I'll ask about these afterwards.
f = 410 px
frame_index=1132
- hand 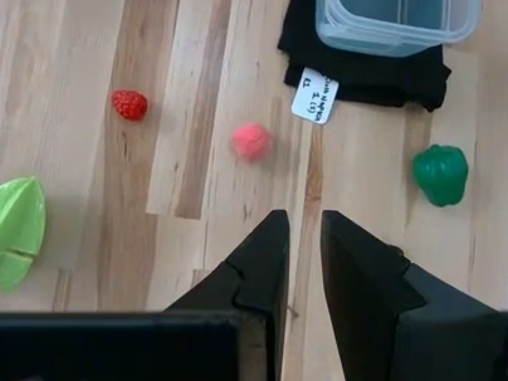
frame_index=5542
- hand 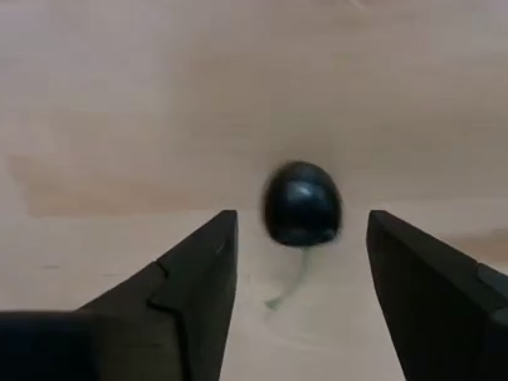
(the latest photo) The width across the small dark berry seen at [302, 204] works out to 2.4 cm.
